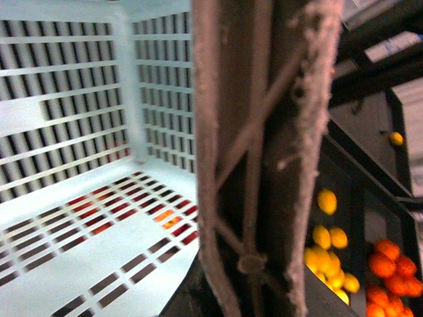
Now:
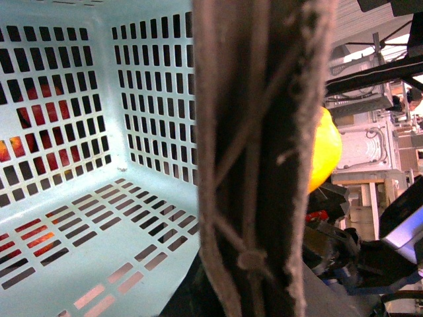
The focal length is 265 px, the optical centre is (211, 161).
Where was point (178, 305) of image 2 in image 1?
on the gripper
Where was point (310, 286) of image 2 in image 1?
on the gripper
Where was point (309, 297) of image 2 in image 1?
on the gripper
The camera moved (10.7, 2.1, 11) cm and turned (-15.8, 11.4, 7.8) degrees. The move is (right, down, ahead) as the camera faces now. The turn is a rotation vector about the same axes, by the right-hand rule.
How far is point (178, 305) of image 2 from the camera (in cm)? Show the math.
Same point in image 1: it moves with the camera, so can't triangulate
Estimated depth ~ 5.5 cm
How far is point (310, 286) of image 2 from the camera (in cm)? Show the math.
Same point in image 1: it moves with the camera, so can't triangulate
Estimated depth ~ 6.0 cm
